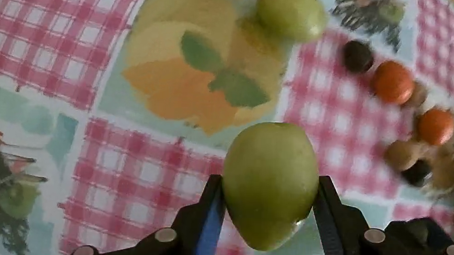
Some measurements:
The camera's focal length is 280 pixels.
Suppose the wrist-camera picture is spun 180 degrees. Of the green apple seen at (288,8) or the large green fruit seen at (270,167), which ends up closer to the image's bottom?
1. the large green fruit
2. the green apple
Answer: 2
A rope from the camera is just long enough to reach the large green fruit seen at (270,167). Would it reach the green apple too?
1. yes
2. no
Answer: 2
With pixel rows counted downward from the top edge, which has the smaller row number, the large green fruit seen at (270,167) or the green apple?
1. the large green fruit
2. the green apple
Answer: 2
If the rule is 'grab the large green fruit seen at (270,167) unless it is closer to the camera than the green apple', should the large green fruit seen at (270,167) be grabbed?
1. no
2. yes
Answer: 1
